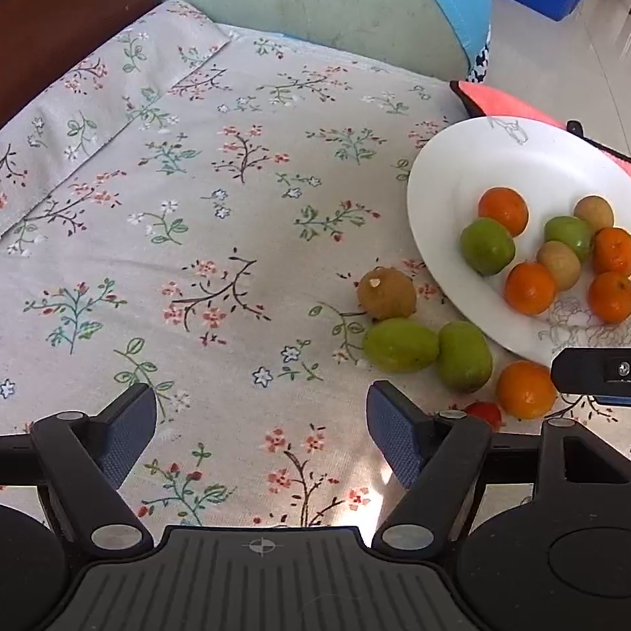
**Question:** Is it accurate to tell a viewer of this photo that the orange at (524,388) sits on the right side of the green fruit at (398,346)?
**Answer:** yes

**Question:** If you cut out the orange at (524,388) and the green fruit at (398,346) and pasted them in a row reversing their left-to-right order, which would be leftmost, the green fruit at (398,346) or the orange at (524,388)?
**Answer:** the orange

